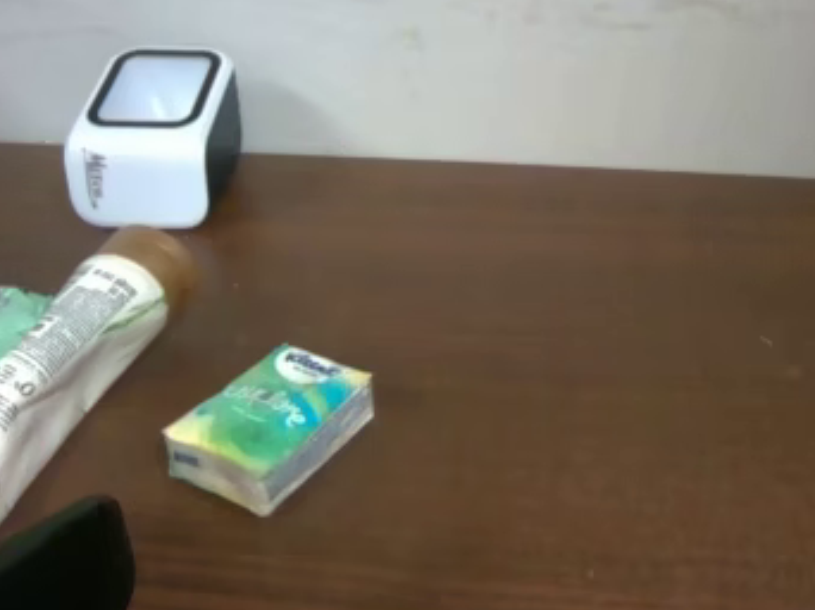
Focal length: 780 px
Q: Edge to edge, how wide is the green tissue pack? A rough figure will do. Tell me briefly.
A: Around 7 cm across.
Q: Give me the range from the camera to the white barcode scanner. A rough figure will do. Answer in a sentence.
A: I'd estimate 49 cm.
